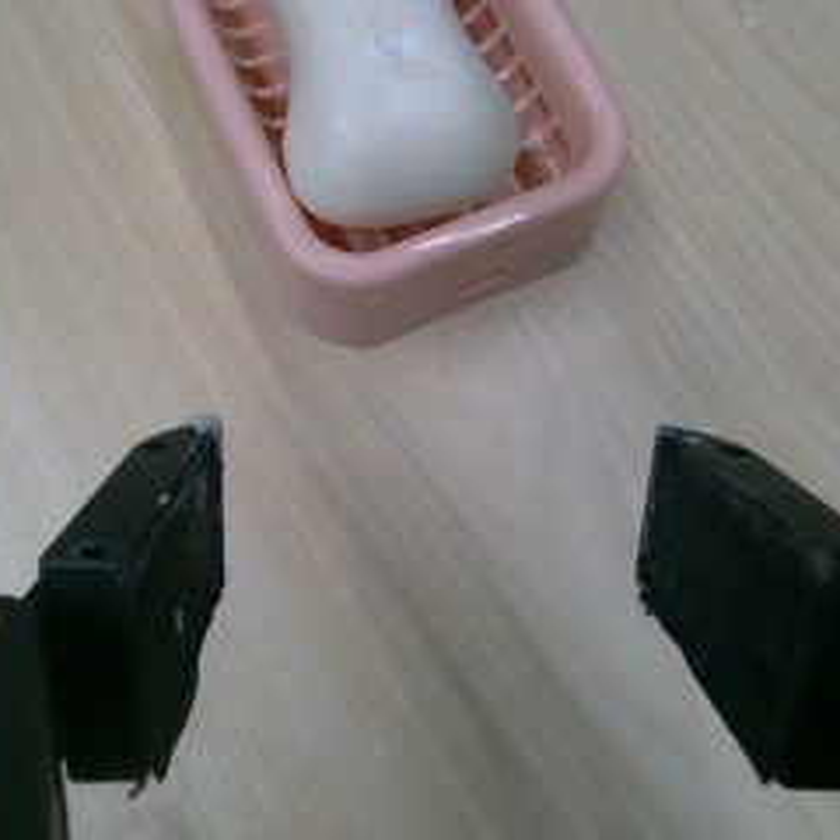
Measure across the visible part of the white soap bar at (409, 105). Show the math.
Real size ≈ 4.6 cm
Endpoints: (288, 117), (504, 97)
Size in the image = sqrt((504 - 288)^2 + (117 - 97)^2) = 217 px
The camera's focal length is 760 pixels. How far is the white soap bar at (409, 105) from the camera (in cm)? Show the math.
Distance from the camera = focal length * real size / size in the image = 760 * 4.6 / 217 = 16.1 cm
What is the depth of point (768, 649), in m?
0.074
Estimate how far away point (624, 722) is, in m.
0.170
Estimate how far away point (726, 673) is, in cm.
8.1
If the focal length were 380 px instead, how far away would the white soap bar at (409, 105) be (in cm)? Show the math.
Distance from the camera = focal length * real size / size in the image = 380 * 4.6 / 217 = 8.1 cm
